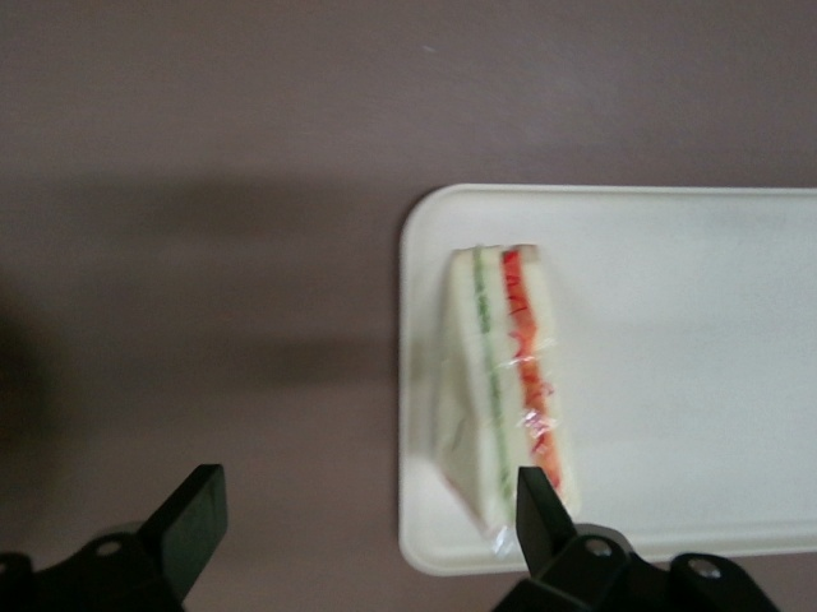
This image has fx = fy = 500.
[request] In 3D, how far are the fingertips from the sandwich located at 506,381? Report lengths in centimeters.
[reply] 11.5 cm
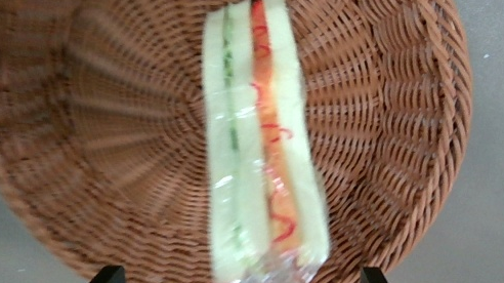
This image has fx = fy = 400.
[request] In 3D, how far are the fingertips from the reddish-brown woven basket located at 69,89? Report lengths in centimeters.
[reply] 19.1 cm
